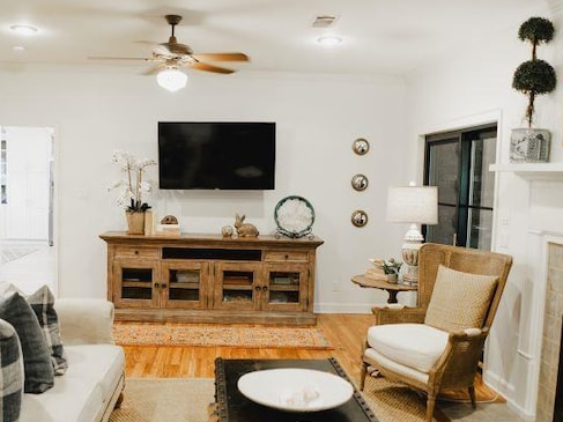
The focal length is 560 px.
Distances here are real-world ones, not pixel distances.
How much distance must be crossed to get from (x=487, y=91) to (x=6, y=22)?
3.63 metres

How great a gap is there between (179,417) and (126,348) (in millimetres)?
1475

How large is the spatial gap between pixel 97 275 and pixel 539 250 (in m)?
4.27

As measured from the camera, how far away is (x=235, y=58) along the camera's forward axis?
393 cm

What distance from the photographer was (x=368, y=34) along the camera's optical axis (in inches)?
173

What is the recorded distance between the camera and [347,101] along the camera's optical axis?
239 inches

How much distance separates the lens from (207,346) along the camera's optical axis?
15.5 feet

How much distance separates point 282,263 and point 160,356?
5.28 feet

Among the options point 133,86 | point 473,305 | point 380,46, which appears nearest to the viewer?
point 473,305

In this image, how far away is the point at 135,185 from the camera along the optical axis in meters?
5.77

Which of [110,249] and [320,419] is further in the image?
[110,249]

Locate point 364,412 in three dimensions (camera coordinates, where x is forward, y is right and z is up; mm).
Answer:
(2427, 357, -866)

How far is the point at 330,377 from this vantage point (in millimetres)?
2742

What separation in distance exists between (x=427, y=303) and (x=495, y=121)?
4.61ft

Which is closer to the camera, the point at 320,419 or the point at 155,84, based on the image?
the point at 320,419

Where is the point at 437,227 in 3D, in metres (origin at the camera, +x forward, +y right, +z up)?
(5.33, 1.45, -0.15)

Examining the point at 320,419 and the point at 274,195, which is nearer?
the point at 320,419

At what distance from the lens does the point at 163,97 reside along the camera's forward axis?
5836 millimetres

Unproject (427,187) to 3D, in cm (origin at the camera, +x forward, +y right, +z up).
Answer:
(437, 111, 18)

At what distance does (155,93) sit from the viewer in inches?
230

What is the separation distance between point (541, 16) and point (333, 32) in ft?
4.72

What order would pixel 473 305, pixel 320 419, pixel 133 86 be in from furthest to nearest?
1. pixel 133 86
2. pixel 473 305
3. pixel 320 419

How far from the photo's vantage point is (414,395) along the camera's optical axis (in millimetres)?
3827
